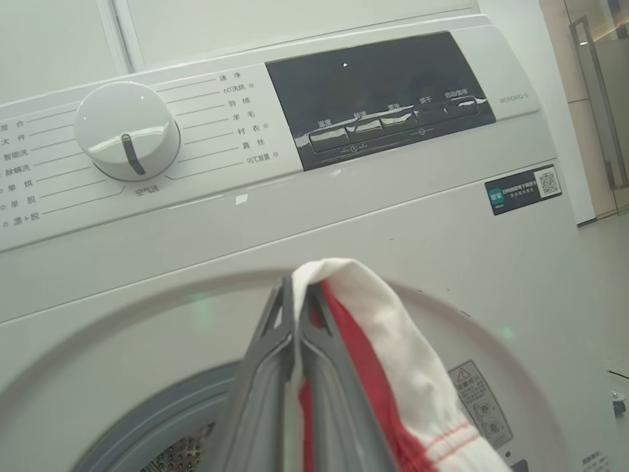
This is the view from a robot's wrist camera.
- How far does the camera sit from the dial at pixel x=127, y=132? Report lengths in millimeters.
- Approx. 160 millimeters
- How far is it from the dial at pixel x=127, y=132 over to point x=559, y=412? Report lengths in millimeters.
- Approx. 333 millimeters
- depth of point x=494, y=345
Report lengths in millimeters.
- Approx. 223 millimeters
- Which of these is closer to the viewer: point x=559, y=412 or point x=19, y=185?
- Point x=19, y=185
